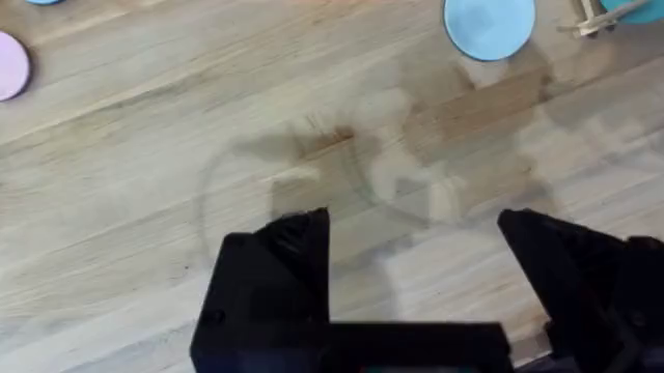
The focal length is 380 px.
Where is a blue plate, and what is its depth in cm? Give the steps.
Location: (490, 25)
Endpoints: (447, 30), (531, 30)
Span in pixels = 531 − 447 = 84 px
Physical span ≈ 10.7 cm
Distance from the camera = focal length × physical span / span in pixels = 380 × 10.7 / 84 = 48.4 cm
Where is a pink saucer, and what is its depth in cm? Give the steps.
Location: (15, 61)
Endpoints: (15, 38), (15, 95)
Span in pixels = 95 − 38 = 57 px
Physical span ≈ 6.5 cm
Distance from the camera = focal length × physical span / span in pixels = 380 × 6.5 / 57 = 43.3 cm
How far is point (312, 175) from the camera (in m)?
0.467
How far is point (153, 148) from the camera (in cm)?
45.3
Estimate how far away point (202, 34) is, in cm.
45.2
